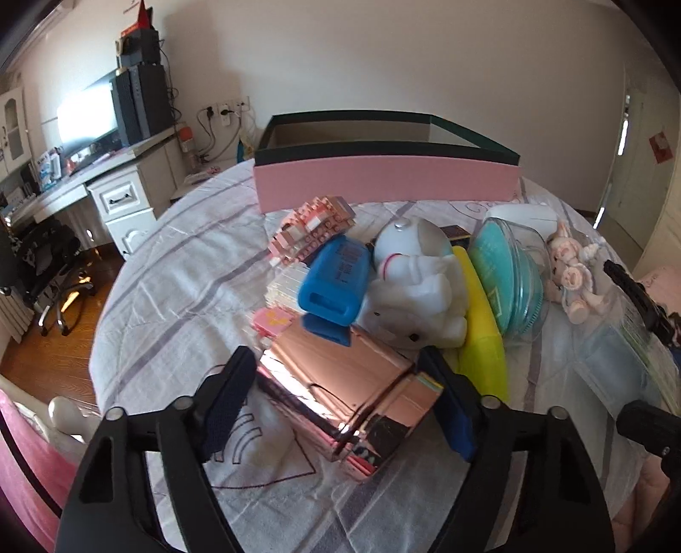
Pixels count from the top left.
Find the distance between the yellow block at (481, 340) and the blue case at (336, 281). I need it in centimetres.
approx. 7.1 centimetres
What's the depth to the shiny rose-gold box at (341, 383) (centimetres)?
approx. 7.6 centimetres
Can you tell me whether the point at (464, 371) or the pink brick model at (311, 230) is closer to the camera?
the point at (464, 371)
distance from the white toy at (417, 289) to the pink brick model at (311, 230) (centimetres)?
approx. 6.4 centimetres
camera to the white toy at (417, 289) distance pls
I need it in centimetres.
approx. 9.9 centimetres
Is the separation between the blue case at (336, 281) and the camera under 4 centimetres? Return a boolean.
false
